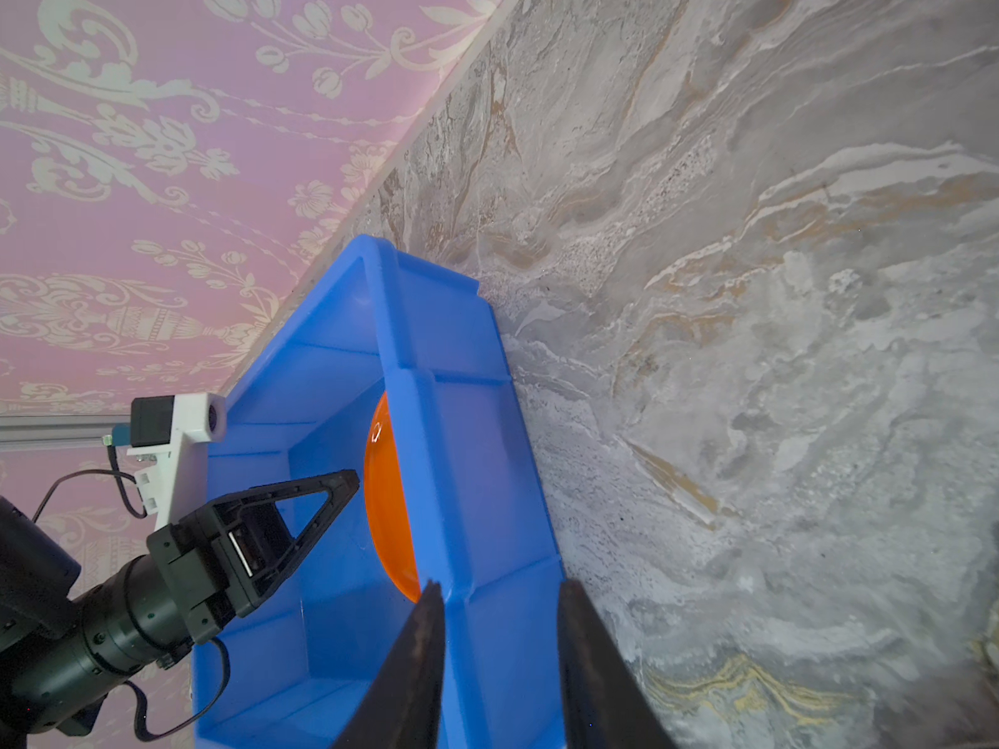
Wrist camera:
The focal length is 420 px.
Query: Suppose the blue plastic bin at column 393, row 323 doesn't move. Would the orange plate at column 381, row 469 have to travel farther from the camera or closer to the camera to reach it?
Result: closer
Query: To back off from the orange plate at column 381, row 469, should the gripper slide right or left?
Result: right
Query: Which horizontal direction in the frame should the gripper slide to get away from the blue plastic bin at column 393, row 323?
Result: right
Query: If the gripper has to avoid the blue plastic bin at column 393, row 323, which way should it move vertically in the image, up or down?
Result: down
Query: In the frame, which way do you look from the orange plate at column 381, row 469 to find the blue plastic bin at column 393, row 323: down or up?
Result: up
